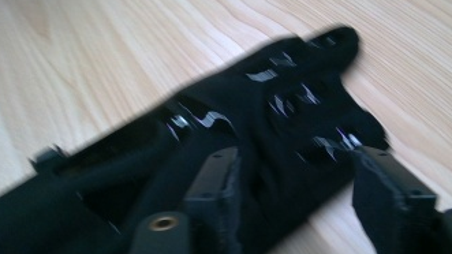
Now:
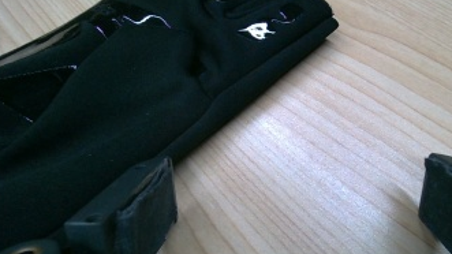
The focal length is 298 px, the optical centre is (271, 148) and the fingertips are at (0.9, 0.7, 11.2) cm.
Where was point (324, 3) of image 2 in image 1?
[379, 126]
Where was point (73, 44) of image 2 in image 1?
[151, 152]
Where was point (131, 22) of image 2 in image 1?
[202, 126]
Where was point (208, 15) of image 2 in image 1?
[270, 125]
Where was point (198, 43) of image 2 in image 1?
[260, 156]
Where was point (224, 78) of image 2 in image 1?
[281, 200]
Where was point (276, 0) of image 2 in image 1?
[335, 120]
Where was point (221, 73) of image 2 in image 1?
[280, 193]
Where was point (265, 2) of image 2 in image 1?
[324, 120]
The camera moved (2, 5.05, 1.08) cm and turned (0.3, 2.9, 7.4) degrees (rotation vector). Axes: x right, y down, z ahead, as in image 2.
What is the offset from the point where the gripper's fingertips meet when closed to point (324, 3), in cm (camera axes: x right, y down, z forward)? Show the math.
Same point in image 1: (379, 126)
Lens distortion: small
Corrected for the turn = (379, 126) rotated by (-0.3, -2.9, -7.4) degrees = (359, 115)
Parallax in y = 115 - 3 = 112 px
Pixels from centre = 115 - 148 = -33 px
Depth = (focal length * move down - pixels from centre * move ahead) / parallax = (298 * 5.05 - (-33) * 1.08) / 112 = (1504.9 - (-35.64)) / 112 = 1540.54 / 112 = 13.8 cm
Right of the camera = (x - centre x) * depth / focal length = (324 - 271) * 13.8 / 298 = 2.5 cm
Down from the camera = (y - centre y) * depth / focal length = (3 - 148) * 13.8 / 298 = -6.7 cm
From the fingertips = (right, down, depth) - fingertips = (2.5, -6.7, 13.8) - (0.9, 0.7, 11.2) = (1.6, -7.4, 2.6) cm
Between the fingers? no
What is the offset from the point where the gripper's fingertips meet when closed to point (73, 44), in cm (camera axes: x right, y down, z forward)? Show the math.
Same point in image 1: (151, 152)
Lens distortion: small
Corrected for the turn = (151, 152) rotated by (-0.3, -2.9, -7.4) degrees = (135, 170)
Parallax in y = 170 - 44 = 126 px
Pixels from centre = 170 - 148 = 22 px
Depth = (focal length * move down - pixels from centre * move ahead) / parallax = (298 * 5.05 - 22 * 1.08) / 126 = (1504.9 - 23.76) / 126 = 1481.14 / 126 = 11.8 cm
Right of the camera = (x - centre x) * depth / focal length = (73 - 271) * 11.8 / 298 = -7.8 cm
Down from the camera = (y - centre y) * depth / focal length = (44 - 148) * 11.8 / 298 = -4.1 cm
From the fingertips = (right, down, depth) - fingertips = (-7.8, -4.1, 11.8) - (0.9, 0.7, 11.2) = (-8.7, -4.8, 0.6) cm
Between the fingers? no
